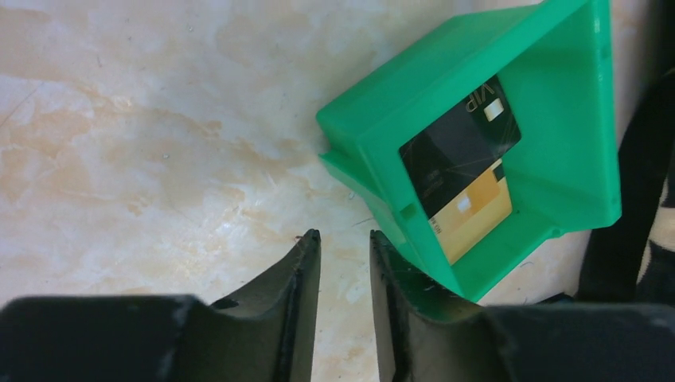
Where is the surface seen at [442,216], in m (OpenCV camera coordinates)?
(0.056, 0.014, 0.194)

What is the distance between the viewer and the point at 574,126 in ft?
0.574

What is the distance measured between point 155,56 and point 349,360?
0.231 meters

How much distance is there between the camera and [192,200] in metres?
0.168

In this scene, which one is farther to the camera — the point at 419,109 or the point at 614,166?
the point at 614,166

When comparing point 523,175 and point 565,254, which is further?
point 565,254

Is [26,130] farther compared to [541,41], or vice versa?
[541,41]

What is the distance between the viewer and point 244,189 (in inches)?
7.02

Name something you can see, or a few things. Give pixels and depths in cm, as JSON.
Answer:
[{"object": "green bin", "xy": [557, 127], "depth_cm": 18.4}]

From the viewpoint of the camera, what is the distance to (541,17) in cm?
12.5

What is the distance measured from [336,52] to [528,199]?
168 mm

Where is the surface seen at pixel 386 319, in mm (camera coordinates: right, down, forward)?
(10, 31, 82)

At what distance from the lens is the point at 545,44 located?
0.158m

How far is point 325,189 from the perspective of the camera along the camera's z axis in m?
0.199

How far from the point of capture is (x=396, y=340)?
0.068 meters

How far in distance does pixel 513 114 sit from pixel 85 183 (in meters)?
0.218

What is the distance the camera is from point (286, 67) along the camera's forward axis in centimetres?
16.6

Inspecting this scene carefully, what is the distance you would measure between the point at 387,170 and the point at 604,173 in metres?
0.138
